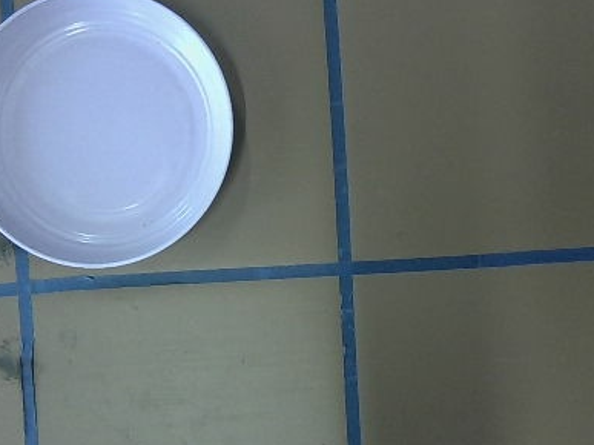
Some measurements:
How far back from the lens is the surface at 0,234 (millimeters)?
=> ~530 millimeters.
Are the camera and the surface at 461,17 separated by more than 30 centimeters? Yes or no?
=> Yes.
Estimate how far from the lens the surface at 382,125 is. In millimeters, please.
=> ~523 millimeters.
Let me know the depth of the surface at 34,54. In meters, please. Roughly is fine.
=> ~0.52 meters.
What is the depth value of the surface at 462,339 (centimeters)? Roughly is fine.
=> ~52 centimeters.
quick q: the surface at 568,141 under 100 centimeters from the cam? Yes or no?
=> Yes.
